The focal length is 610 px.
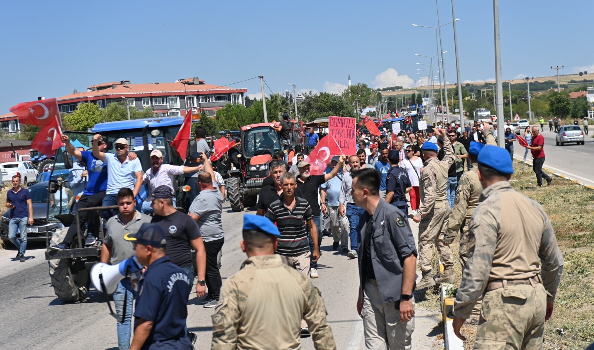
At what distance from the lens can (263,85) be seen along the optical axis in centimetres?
4775

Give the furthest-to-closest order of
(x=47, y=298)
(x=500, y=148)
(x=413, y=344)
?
1. (x=47, y=298)
2. (x=413, y=344)
3. (x=500, y=148)

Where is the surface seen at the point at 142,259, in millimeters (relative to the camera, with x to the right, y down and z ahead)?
(-1029, 561, 4078)

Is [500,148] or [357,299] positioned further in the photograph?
[357,299]

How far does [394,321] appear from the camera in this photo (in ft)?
15.8

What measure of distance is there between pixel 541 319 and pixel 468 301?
50 cm

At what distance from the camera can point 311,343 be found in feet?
23.3

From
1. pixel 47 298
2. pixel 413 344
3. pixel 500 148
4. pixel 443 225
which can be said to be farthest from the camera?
pixel 47 298

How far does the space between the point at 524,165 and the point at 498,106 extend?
14.8 metres

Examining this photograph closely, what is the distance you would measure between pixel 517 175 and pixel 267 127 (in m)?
10.2

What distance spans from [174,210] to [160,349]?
2.59m

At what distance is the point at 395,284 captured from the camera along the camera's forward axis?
15.5ft

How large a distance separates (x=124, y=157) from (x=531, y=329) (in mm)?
6855

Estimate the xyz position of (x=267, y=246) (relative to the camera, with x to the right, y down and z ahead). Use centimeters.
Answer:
(-17, 41, 354)

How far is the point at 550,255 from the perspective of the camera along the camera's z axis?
4.00m

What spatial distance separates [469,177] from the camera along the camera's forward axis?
23.2 feet

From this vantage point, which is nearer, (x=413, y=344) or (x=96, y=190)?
(x=413, y=344)

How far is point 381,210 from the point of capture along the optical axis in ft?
15.9

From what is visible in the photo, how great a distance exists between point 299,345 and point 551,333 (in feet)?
11.8

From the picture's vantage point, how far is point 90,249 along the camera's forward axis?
30.0 ft

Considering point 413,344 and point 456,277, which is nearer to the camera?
point 413,344

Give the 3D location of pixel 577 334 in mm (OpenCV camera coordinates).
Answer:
(2713, 1548, 5949)

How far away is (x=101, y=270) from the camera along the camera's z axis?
417 cm
